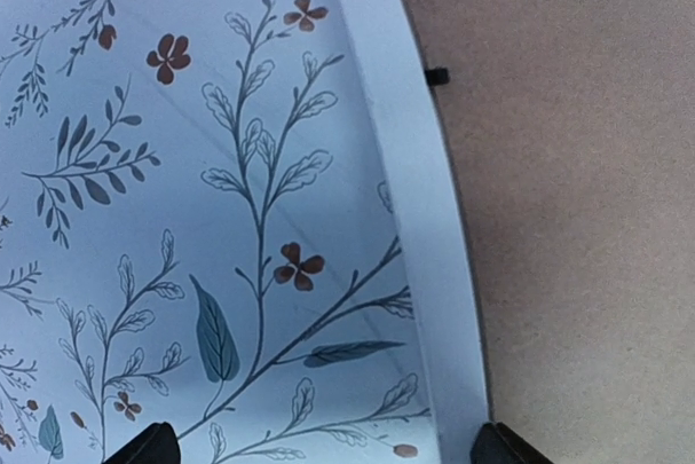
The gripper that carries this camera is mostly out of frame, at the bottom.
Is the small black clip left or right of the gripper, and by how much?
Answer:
2.8 centimeters to the right, roughly.
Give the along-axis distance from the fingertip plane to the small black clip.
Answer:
That'd be 3.8 centimeters.
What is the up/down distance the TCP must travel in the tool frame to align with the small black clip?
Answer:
8.9 centimeters up relative to the gripper axis.
